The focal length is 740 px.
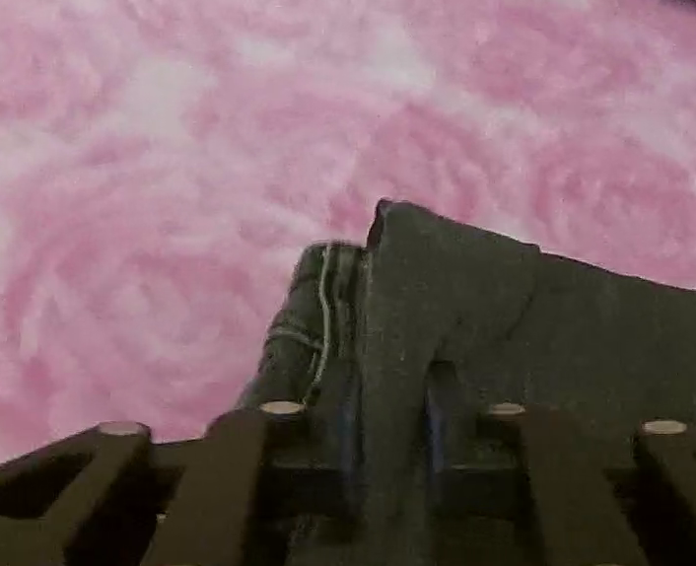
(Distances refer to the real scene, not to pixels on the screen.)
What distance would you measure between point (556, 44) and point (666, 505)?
0.339 meters

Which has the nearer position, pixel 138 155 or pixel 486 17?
pixel 138 155

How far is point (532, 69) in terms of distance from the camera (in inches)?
13.86

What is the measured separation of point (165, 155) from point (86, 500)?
20.4 centimetres

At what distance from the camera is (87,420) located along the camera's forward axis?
201 millimetres

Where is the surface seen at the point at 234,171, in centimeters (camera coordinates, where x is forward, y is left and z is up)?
(26.9, 4.2, 4.1)

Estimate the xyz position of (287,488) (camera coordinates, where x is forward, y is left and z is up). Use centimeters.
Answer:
(9.7, 0.8, -2.8)

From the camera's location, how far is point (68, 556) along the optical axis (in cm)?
6.9

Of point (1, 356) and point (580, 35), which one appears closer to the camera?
point (1, 356)

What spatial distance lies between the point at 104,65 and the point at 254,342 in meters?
0.141

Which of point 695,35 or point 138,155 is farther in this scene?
point 695,35

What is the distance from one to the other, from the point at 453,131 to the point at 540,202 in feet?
0.162

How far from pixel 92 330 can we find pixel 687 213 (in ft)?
0.835

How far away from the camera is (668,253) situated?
29.2cm

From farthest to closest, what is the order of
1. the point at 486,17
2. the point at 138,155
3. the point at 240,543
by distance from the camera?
the point at 486,17 → the point at 138,155 → the point at 240,543

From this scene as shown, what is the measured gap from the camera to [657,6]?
429 millimetres

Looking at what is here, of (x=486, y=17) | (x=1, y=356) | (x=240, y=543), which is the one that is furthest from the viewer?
(x=486, y=17)

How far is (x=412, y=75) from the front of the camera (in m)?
0.329

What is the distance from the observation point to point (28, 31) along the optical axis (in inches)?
11.30

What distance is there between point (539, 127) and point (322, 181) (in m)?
0.113

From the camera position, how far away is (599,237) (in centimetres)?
29.0

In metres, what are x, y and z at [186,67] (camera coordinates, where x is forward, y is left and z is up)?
(0.297, 0.069, 0.089)

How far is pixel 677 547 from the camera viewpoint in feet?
0.244
